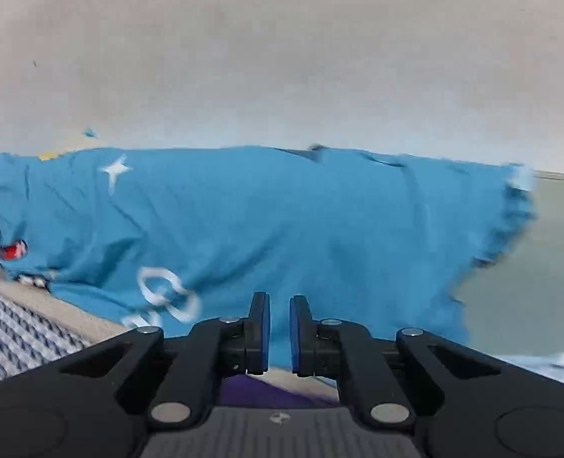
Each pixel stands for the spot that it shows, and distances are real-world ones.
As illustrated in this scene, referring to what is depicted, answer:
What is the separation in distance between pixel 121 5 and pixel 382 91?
0.331 meters

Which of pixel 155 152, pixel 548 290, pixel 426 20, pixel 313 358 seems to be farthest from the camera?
pixel 155 152

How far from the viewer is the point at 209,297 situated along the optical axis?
302 mm

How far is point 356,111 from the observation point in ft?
1.017

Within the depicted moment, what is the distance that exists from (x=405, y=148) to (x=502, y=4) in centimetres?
15.8

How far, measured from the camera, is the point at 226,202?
0.290m

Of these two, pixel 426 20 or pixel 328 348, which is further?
pixel 426 20

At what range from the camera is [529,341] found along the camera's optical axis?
0.679 feet

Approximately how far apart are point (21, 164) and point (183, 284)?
1.118 feet

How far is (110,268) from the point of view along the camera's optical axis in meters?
0.346

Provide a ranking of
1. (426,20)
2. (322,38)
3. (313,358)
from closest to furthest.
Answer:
(313,358)
(426,20)
(322,38)

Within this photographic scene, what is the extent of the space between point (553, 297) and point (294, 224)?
0.193 meters

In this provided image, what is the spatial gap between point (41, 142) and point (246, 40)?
1.287 ft

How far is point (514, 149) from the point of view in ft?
0.860

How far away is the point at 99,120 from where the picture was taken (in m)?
0.435

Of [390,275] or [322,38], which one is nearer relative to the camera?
[390,275]

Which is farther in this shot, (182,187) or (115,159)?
(115,159)

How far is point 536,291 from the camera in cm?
20.5

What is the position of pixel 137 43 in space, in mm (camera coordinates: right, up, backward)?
(-169, 216, -376)

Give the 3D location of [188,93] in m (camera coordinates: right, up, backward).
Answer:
(-0.099, 0.143, -0.370)

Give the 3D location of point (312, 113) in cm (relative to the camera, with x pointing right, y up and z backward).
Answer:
(2.8, 10.4, -32.6)

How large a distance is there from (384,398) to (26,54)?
67.7cm

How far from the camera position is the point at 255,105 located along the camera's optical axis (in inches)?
13.60
